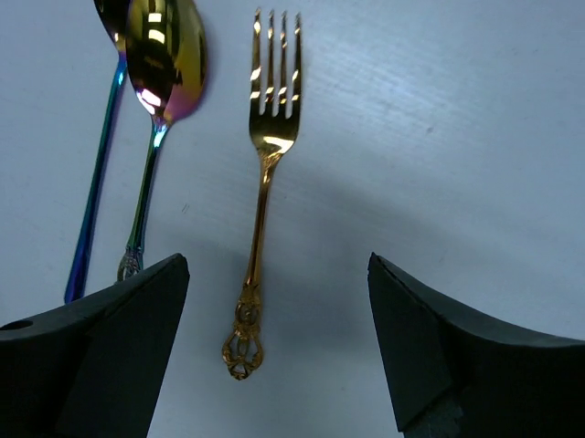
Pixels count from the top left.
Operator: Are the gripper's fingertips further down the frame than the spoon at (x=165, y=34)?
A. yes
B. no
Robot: A
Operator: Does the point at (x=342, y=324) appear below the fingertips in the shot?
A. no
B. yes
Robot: B
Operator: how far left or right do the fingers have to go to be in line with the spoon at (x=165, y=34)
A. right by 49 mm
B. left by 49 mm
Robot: B
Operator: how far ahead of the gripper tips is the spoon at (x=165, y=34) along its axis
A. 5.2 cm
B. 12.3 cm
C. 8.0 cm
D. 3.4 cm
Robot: C
